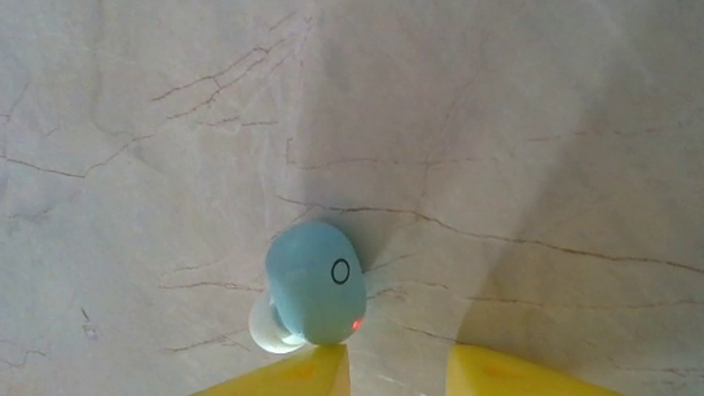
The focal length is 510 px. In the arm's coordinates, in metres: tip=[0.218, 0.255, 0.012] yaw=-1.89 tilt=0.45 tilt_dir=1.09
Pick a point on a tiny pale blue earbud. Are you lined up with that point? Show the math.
Tiny pale blue earbud: at (313, 267)
Spot straight below the gripper: (405, 357)
Error right in the image ≈ -0.012 m
Error up in the image ≈ 0.022 m
Image right, in the arm's axes = (cos(yaw), sin(yaw)) = (cos(-1.89), sin(-1.89)) = (-0.314, -0.949)
Image up, in the arm's axes = (-sin(yaw), cos(yaw)) = (0.949, -0.314)
Move = error right × image right + error up × image up = -0.012 × (-0.314, -0.949) + 0.022 × (0.949, -0.314) = (0.025, 0.004) m
New position = tip + move = (0.218, 0.255) + (0.025, 0.004) = (0.243, 0.259) m
Distance to move = √(0.025² + 0.004²) = 0.025 m
Lined up (within 0.02 m)? 0.025 ≥ 0.02, so no
